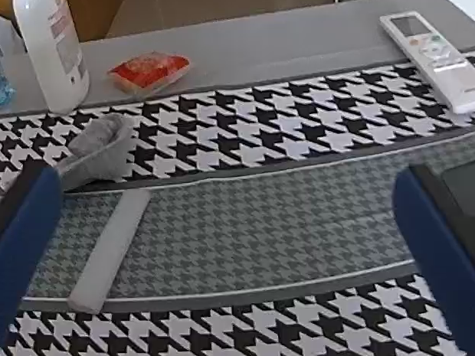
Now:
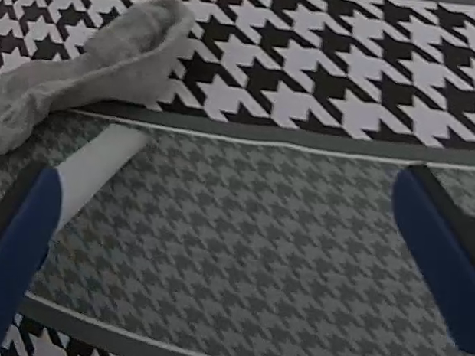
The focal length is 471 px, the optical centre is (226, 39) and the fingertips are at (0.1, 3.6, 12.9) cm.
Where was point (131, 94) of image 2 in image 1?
[107, 172]
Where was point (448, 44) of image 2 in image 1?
[299, 104]
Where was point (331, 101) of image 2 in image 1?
[231, 152]
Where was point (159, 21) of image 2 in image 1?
[110, 128]
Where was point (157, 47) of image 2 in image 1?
[115, 140]
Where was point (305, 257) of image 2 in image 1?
[240, 231]
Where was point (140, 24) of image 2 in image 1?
[100, 131]
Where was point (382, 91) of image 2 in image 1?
[262, 139]
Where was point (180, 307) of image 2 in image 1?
[175, 275]
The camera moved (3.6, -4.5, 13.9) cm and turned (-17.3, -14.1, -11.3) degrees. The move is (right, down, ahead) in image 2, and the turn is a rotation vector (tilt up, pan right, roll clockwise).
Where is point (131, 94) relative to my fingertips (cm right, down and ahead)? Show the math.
Same point in image 1: (107, 172)
Lens distortion: too large to triangulate
Depth by eye: about 23.2 cm
Right of the camera = (x - centre x) * depth / focal length = (131 - 226) * 23.2 / 471 = -4.7 cm
Down from the camera = (y - centre y) * depth / focal length = (94 - 39) * 23.2 / 471 = 2.7 cm
From the fingertips = (right, down, depth) - fingertips = (-4.7, 2.7, 23.2) - (0.1, 3.6, 12.9) = (-4.8, -0.9, 10.3) cm
Would closing now pinch that exact spot? no
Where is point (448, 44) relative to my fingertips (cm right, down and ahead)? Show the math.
Same point in image 1: (299, 104)
Lens distortion: significant, but it mostly cancels in the depth
Without the rotation = (299, 104) rotated by (17.3, 14.1, 11.3) degrees = (424, -13)
Disparity in y = -13 - 44 = -57 px
Pixels from centre = -13 - 39 = -52 px
Depth = (focal length * move down - pixels from centre * move ahead) / disparity = (471 * (-4.5) - (-52) * 13.9) / (-57) = (-2119.5 - (-722.8)) / (-57) = -1396.7 / (-57) = 24.5 cm
Right of the camera: about 12.5 cm
Down from the camera: about 0.2 cm
From the fingertips = (right, down, depth) - fingertips = (12.5, 0.2, 24.5) - (0.1, 3.6, 12.9) = (12.4, -3.4, 11.6) cm
Would closing now pinch that exact spot? no
